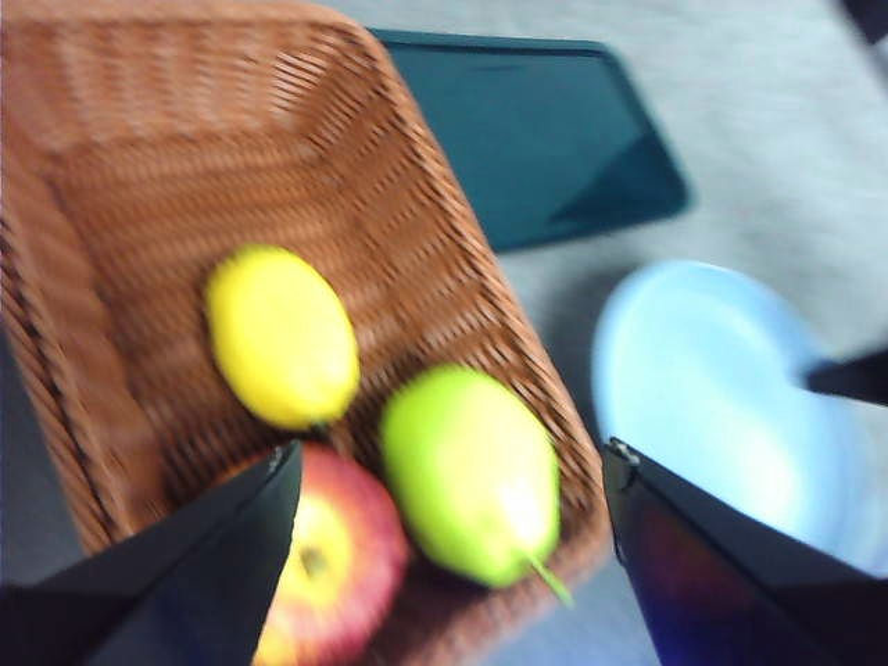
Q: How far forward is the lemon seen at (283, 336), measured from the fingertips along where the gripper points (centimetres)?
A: ~11.4 cm
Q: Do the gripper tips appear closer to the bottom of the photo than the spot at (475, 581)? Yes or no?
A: no
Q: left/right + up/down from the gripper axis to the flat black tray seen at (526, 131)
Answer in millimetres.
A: 50 mm to the right, then 50 mm up
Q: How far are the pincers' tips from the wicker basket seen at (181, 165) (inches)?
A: ~9.7 in
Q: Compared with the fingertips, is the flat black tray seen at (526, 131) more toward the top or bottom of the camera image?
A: top
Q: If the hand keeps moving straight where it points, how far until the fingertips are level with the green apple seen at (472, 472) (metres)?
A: ~0.090 m
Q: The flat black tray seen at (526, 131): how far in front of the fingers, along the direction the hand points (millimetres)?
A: ~347 mm
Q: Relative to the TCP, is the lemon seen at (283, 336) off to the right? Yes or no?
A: no
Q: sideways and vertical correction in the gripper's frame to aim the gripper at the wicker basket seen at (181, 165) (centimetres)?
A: 13.3 cm to the left, then 4.1 cm up
